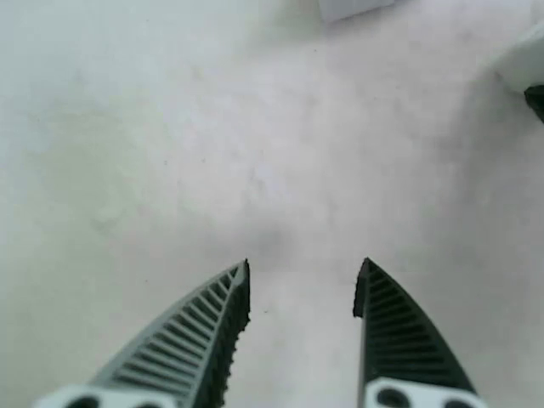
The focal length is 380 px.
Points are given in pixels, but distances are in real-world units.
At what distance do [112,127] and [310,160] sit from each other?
98 millimetres

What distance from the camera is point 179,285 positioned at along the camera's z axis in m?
0.175

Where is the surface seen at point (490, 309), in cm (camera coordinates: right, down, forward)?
(8.7, 4.1, 15.3)

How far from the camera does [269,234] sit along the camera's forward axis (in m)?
0.170

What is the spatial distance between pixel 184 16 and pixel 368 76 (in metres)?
0.093

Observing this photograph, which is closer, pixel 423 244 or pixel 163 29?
pixel 423 244

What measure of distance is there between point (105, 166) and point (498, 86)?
17.9 centimetres

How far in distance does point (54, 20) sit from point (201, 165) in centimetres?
11.2

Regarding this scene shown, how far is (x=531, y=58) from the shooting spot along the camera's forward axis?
158 mm

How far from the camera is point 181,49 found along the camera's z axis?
18.5cm

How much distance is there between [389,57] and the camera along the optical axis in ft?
0.555

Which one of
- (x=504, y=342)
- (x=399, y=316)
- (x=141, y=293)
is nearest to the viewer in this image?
(x=399, y=316)

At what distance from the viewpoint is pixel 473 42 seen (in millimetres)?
164

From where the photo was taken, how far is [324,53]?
174mm

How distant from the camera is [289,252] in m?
0.168

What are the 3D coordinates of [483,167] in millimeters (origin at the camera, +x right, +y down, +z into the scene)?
(87, -16, 159)

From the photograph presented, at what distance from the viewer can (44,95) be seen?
0.195 metres

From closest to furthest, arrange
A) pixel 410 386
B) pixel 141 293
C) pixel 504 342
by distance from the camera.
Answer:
pixel 410 386
pixel 504 342
pixel 141 293

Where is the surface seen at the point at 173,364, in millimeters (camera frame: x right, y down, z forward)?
(-21, 34, 83)

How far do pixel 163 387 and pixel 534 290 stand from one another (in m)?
0.145

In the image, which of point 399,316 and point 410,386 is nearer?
point 410,386

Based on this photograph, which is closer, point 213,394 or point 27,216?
point 213,394

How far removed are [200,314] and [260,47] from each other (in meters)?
0.130
